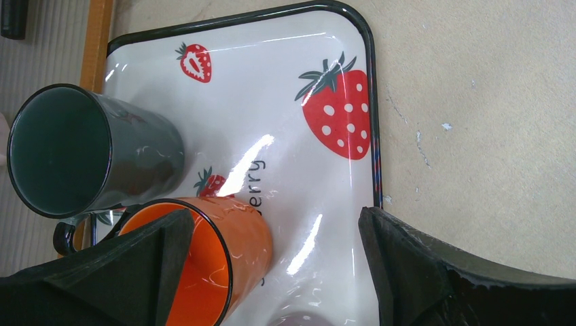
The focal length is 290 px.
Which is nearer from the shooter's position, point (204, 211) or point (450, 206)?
point (204, 211)

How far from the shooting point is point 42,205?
19.8cm

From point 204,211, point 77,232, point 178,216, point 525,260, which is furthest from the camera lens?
point 77,232

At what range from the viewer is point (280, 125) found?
248 mm

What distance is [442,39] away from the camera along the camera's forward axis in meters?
0.225

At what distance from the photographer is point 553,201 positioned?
203mm

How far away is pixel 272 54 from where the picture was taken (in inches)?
9.90

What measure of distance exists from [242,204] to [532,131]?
224 millimetres

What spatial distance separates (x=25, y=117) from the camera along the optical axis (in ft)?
0.665

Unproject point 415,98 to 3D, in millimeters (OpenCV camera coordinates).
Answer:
(96, -53, 228)

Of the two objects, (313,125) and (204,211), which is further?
(313,125)

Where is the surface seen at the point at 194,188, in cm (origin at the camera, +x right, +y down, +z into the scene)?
(-8.9, 2.1, 26.6)

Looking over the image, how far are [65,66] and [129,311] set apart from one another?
30.6 cm

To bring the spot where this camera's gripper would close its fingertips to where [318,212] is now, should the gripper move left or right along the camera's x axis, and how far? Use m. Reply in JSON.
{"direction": "right", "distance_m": 0.029}

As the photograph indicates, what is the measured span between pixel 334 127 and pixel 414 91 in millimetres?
68

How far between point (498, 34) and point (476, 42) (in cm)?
1.6

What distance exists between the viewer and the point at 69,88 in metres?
0.192

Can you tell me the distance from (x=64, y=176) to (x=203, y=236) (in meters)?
0.118

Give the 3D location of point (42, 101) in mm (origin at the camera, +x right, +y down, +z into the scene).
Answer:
(-175, -45, 202)

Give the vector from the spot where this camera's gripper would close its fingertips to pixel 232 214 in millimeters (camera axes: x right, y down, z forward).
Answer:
(-33, 8, 51)

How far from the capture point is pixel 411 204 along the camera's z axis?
0.225m

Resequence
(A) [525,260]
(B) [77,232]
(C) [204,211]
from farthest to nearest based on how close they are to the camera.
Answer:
1. (B) [77,232]
2. (A) [525,260]
3. (C) [204,211]

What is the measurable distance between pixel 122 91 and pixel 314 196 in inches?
8.40

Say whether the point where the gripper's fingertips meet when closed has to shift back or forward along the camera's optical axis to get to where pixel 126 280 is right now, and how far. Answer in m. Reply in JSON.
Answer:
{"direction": "back", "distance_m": 0.058}

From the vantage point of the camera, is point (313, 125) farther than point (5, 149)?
No

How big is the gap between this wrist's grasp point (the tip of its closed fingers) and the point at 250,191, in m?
0.109

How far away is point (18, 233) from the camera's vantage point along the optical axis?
313 millimetres
